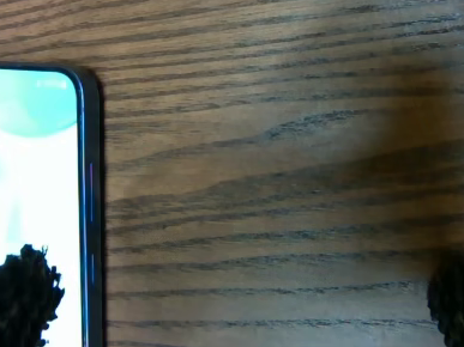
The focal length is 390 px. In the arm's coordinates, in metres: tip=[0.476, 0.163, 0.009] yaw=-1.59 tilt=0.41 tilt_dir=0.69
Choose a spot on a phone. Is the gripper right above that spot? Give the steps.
Phone: pixel (8, 115)
Spot straight below the gripper: (270, 245)
Offset right in the image ≈ -0.086 m
Offset up in the image ≈ 0.035 m
Image right, in the arm's axes = (cos(yaw), sin(yaw)) = (cos(-1.59), sin(-1.59)) = (-0.019, -1.000)
Image up, in the arm's axes = (-sin(yaw), cos(yaw)) = (1.000, -0.019)
Move = offset right · image right + offset up · image up = -0.086 · (-0.019, -1.000) + 0.035 · (1.000, -0.019) = (0.037, 0.085) m
New position = tip + move = (0.476, 0.163) + (0.037, 0.085) = (0.513, 0.248) m
Distance to move = √(0.037² + 0.085²) = 0.093 m
Lined up (within 0.02 m)? 0.093 ≥ 0.02, so no
